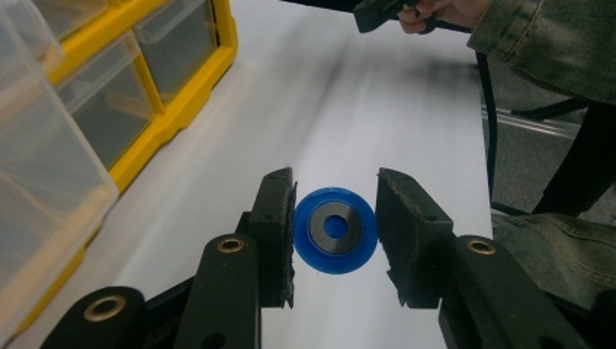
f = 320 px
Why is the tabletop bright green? It isn't green; the tabletop is white.
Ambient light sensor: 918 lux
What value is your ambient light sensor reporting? My ambient light sensor is reporting 918 lux.
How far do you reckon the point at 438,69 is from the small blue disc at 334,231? 37.1cm.
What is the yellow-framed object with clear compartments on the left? It is a storage organiser with clear plastic drawers or bins.
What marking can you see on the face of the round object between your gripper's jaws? It has a grey ring around its centre.
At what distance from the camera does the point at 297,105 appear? 34.2cm.
